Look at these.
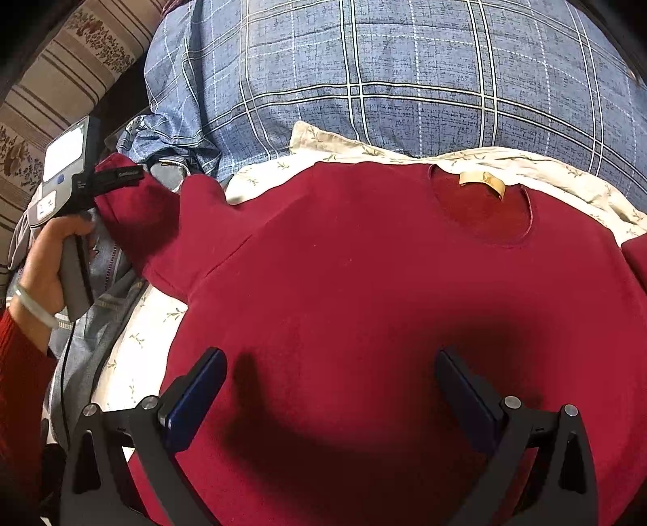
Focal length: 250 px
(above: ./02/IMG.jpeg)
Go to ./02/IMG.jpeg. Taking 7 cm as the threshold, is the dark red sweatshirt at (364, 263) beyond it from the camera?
Yes.
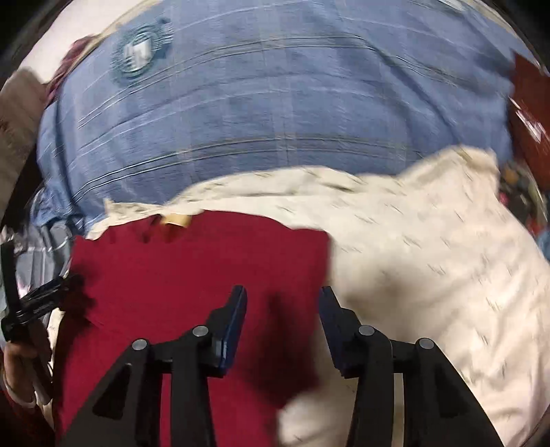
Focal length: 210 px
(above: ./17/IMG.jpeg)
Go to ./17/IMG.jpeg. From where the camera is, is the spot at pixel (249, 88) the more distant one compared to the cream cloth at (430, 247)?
Yes.
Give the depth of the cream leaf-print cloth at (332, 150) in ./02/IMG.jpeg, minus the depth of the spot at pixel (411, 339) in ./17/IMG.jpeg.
13.6 cm.
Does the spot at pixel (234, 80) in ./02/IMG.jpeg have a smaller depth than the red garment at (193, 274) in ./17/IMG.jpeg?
No.
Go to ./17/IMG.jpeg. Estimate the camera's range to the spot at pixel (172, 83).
~23.6 cm.
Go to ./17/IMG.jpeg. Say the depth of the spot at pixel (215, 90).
~24.1 cm.
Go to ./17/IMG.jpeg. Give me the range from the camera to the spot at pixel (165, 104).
~25.3 cm.
